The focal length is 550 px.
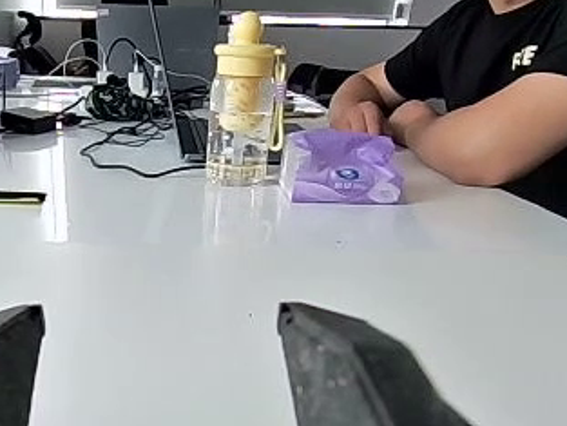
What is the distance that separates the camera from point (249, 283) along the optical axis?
0.405 m

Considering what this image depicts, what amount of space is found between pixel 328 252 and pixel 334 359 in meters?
0.411

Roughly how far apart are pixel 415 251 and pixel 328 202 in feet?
0.476

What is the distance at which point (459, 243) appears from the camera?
1.761 feet

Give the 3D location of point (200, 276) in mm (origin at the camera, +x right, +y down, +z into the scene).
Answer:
(-62, 47, 407)

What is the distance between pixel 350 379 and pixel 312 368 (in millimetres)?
15

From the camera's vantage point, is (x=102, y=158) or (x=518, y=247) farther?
(x=102, y=158)

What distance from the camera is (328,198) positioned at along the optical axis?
625 mm

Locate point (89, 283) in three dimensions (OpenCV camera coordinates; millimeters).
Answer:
(-138, 49, 374)

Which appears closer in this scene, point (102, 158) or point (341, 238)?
point (341, 238)

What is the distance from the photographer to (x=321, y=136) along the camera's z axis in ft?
2.125

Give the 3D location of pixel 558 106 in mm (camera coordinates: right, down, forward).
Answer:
(300, -114, 710)

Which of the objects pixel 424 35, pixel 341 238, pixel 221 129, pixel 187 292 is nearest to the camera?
pixel 187 292

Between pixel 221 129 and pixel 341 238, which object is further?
pixel 221 129

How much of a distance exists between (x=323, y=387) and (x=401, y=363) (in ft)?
0.043

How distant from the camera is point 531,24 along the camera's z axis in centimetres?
85.8

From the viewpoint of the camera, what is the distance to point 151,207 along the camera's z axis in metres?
0.562

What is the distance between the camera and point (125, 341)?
30.5 centimetres

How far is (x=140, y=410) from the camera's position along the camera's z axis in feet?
0.811

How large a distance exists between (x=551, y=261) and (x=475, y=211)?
0.141 meters

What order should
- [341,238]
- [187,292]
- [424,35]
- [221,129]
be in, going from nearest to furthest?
[187,292]
[341,238]
[221,129]
[424,35]

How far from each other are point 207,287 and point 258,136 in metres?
0.308

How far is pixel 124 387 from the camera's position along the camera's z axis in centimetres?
26.4
